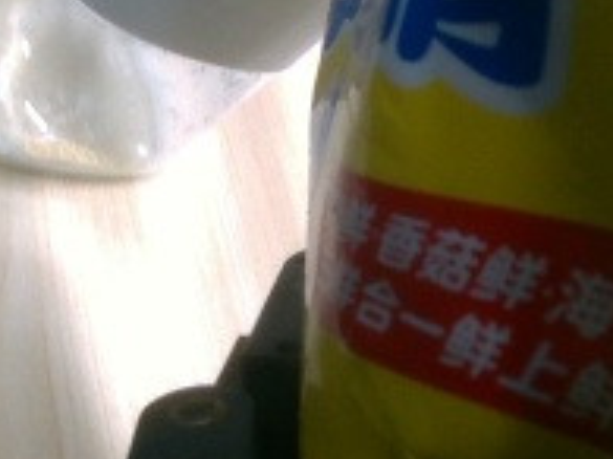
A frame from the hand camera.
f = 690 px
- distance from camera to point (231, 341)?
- approx. 219 millimetres
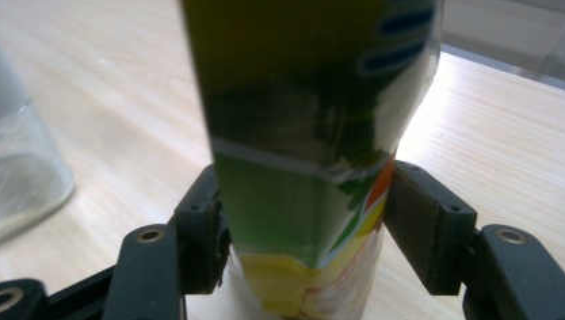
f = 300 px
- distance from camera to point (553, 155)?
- approx. 273 millimetres
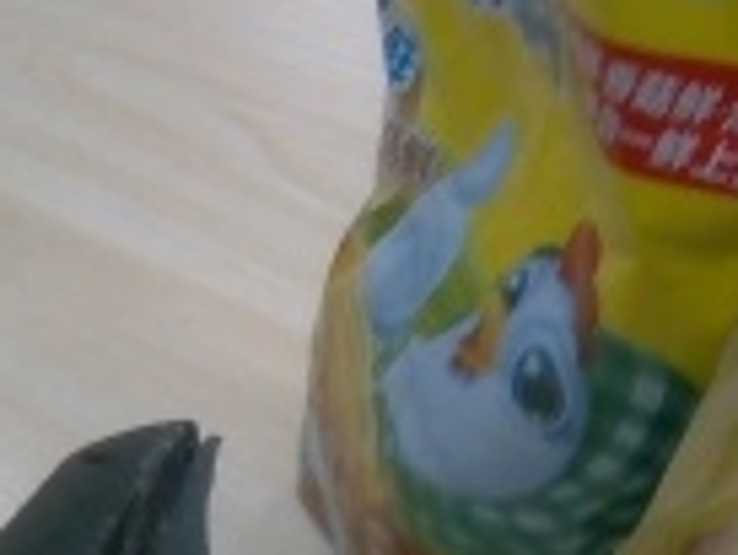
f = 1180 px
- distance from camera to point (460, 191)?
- approx. 160 millimetres
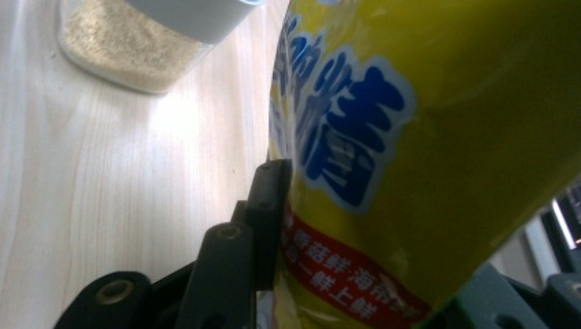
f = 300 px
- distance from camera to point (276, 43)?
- approx. 341 millimetres
